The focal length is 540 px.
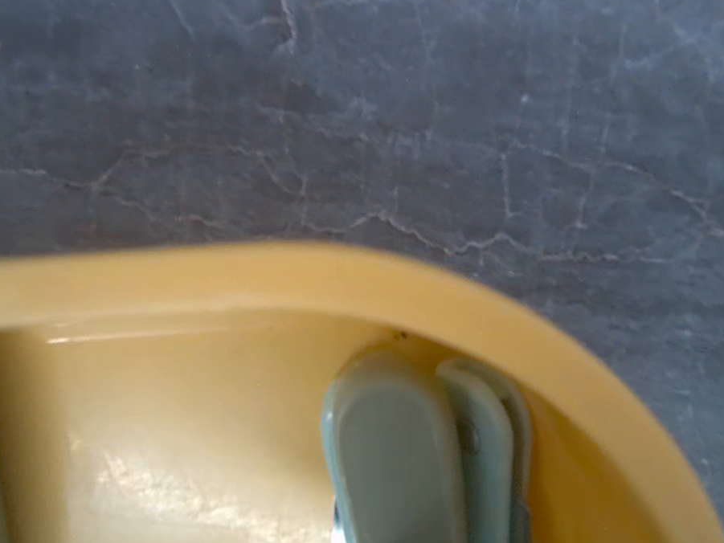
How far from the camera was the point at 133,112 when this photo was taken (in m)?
0.114

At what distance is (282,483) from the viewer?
122 mm

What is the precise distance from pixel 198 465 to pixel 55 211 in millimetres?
58

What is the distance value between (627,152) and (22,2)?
0.412ft

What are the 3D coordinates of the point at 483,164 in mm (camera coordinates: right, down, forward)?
(26, -21, 112)

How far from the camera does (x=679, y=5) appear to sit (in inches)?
4.09

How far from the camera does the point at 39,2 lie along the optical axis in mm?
112

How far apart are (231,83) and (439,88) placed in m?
0.042

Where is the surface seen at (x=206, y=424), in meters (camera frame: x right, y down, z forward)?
(-0.032, 0.030, 0.121)

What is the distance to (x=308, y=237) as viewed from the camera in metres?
0.116

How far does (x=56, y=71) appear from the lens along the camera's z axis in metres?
0.114

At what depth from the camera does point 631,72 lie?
10.7cm

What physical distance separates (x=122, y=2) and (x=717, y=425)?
0.154m

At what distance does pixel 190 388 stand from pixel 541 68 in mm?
97

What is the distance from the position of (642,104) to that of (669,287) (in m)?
0.038

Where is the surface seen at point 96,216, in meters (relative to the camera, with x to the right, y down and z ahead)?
(-0.054, -0.011, 0.118)

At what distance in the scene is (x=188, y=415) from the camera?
12.1 cm

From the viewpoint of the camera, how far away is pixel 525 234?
114mm
